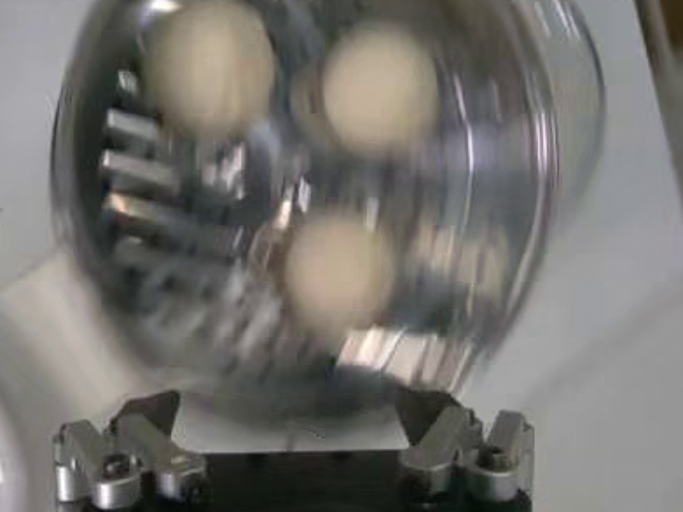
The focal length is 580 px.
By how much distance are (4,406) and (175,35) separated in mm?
320

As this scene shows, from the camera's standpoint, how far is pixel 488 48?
1.294 feet

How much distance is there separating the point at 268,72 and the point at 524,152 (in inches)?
6.96

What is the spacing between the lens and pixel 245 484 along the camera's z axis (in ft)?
0.481

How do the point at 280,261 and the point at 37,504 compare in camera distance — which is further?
the point at 37,504

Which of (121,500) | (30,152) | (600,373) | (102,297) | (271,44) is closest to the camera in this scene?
(121,500)

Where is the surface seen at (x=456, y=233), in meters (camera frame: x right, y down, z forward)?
(0.081, -0.016, 0.426)

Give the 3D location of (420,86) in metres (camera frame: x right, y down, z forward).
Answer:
(0.048, -0.107, 0.375)

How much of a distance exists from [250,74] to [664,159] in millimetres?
627

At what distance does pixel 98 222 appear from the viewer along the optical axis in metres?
0.318

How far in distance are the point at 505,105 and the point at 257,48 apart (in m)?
0.171

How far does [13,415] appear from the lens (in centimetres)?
43.2

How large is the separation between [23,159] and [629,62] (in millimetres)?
678

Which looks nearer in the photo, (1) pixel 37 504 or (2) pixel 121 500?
(2) pixel 121 500

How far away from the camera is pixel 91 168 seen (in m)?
0.315

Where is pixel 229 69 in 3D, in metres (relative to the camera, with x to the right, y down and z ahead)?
(-0.065, -0.108, 0.331)

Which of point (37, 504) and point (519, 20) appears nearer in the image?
point (519, 20)

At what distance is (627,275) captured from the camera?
2.470 feet

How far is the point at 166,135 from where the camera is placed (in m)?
0.336

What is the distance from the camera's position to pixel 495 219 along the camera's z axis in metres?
0.411

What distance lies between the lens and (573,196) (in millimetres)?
702

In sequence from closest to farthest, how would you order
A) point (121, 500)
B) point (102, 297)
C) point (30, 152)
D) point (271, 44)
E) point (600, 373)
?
point (121, 500) < point (102, 297) < point (271, 44) < point (30, 152) < point (600, 373)

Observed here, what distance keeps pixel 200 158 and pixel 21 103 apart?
189 millimetres
